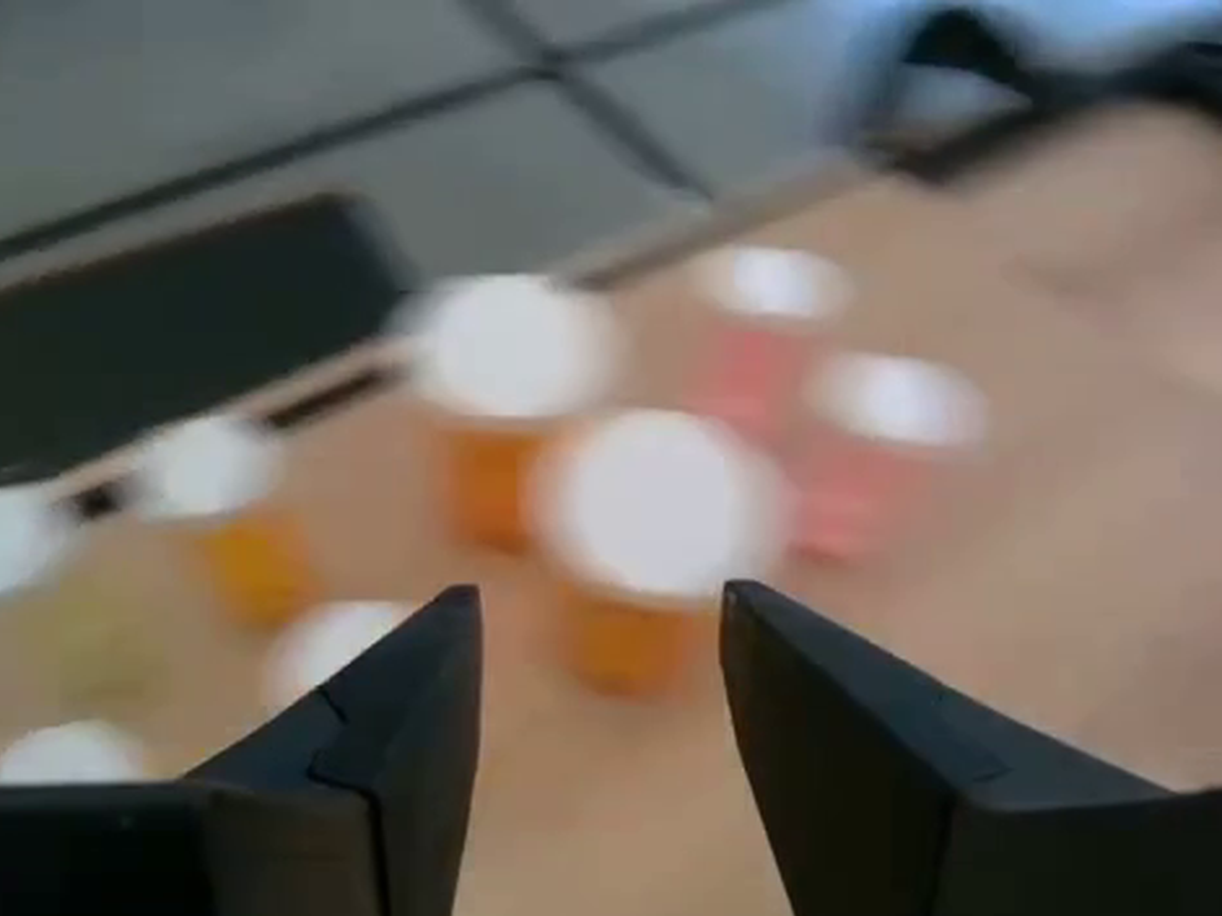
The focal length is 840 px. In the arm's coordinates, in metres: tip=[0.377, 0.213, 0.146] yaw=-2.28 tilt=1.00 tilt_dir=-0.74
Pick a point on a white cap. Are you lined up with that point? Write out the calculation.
White cap: pixel (662, 517)
Going straight down, the gripper lands at: (548, 836)
Gap right in the image ≈ 0.019 m
Gap up in the image ≈ 0.043 m
Image right, in the arm's axes = (cos(yaw), sin(yaw)) = (cos(-2.28), sin(-2.28)) = (-0.651, -0.759)
Image up, in the arm's axes = (-sin(yaw), cos(yaw)) = (0.759, -0.651)
Move = gap right × image right + gap up × image up = 0.019 × (-0.651, -0.759) + 0.043 × (0.759, -0.651) = (0.020, -0.042) m
New position = tip + move = (0.377, 0.213) + (0.020, -0.042) = (0.397, 0.171) m
Length of the move = √(0.020² + (-0.042)²) = 0.047 m
Lined up (within 0.02 m)? 0.047 ≥ 0.02, so no
